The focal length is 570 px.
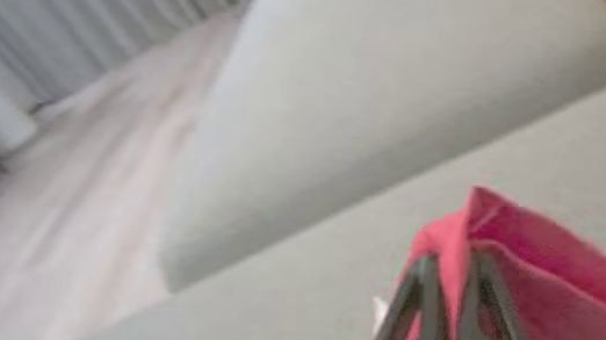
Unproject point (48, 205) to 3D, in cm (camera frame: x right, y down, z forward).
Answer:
(-88.1, 13.7, 229.2)

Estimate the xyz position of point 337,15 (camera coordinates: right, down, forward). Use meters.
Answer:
(0.050, -0.214, 0.830)

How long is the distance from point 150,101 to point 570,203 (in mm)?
2627

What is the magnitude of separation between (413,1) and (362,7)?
0.317 feet

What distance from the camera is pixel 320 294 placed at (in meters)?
0.332

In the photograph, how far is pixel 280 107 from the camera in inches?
26.37

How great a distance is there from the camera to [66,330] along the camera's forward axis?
140.2cm

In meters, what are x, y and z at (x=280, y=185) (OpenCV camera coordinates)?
(-0.020, 0.015, 0.573)

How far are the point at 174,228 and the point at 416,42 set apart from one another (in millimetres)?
317

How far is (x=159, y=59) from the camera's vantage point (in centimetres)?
346.9

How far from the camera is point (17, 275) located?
1856mm

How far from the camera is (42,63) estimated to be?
3.987 meters

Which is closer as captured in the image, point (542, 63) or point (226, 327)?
point (226, 327)

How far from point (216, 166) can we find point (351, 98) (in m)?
0.166

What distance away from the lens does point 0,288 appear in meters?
1.849

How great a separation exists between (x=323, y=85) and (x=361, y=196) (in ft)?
0.552

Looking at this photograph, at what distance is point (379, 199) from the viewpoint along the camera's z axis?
41.2 centimetres

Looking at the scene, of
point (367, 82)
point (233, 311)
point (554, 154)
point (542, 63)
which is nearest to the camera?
point (554, 154)

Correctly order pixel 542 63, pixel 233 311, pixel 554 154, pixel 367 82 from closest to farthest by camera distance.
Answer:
pixel 554 154 < pixel 233 311 < pixel 542 63 < pixel 367 82

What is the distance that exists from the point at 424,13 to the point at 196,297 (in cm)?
43.6

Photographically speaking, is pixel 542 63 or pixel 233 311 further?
pixel 542 63

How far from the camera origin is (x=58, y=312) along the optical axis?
4.910 feet

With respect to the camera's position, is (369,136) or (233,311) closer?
(233,311)
